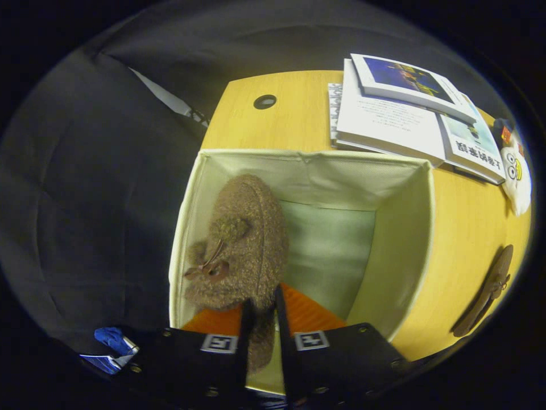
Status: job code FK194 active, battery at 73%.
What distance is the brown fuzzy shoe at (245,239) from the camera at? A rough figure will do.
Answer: Approx. 13 centimeters.
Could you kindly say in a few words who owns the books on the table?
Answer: Can't tell from the photo
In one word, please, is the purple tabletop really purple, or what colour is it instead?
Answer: Yellow
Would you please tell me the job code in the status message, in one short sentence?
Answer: The job code is FK194.
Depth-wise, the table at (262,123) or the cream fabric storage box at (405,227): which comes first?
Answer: The cream fabric storage box.
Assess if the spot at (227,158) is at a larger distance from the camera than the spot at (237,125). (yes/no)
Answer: No.
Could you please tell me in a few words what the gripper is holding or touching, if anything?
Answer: A brown fuzzy slipper-like item
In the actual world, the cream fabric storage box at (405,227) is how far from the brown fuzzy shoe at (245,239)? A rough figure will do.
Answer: Approx. 14 centimeters.
